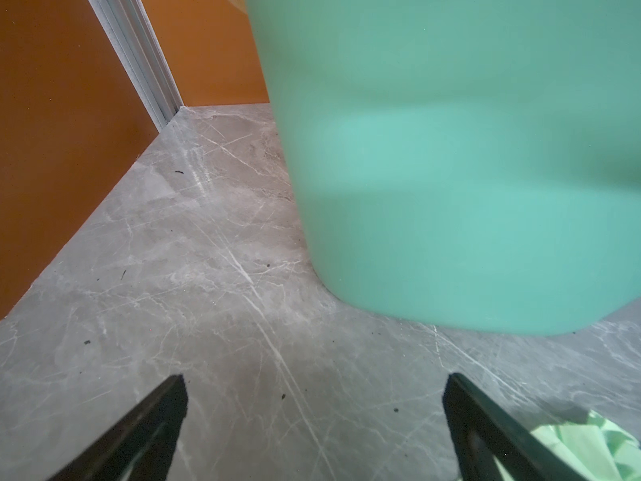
If you measured from the camera, would pixel (410, 60) or pixel (186, 146) be closer? -> The nearer one is pixel (410, 60).
If you measured from the camera, would pixel (462, 314) or pixel (372, 115) be closer? -> The nearer one is pixel (372, 115).
If you measured from the camera, would pixel (76, 380) or pixel (278, 181) be closer? -> The nearer one is pixel (76, 380).
Is pixel (90, 431) less than 36cm away from where the picture was taken? Yes or no? -> Yes.
Work out how far pixel (90, 431) is from pixel (462, 314). (in cm) Round it. -> About 22cm, straight-line.
